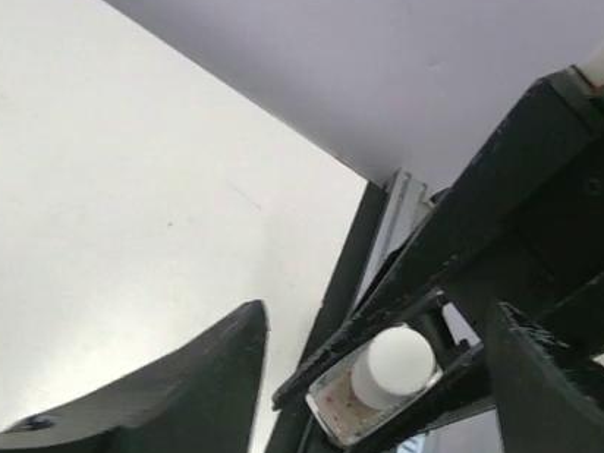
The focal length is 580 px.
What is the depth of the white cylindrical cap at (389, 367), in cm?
14.1
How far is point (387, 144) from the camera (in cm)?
79.1
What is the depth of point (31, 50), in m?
0.585
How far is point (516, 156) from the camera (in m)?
0.157
